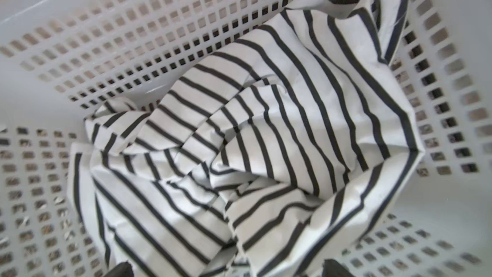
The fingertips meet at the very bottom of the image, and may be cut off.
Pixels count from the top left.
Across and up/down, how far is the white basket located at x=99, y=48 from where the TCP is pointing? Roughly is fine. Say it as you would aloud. left: eleven centimetres, up: nine centimetres
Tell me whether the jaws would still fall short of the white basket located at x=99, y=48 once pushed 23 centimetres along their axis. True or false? false
